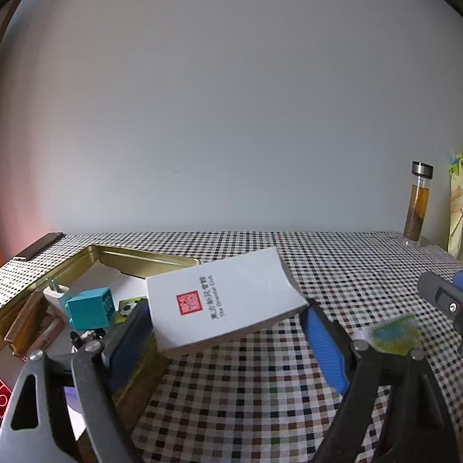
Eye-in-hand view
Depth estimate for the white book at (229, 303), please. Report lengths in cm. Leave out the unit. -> 9.9
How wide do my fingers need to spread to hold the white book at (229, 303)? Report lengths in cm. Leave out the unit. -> 4.2
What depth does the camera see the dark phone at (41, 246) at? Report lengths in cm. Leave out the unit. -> 39.7
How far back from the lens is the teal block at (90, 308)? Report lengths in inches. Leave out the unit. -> 6.6
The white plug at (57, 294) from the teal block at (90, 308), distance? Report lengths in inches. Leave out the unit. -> 2.2
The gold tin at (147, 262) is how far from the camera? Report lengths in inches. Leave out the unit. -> 11.2
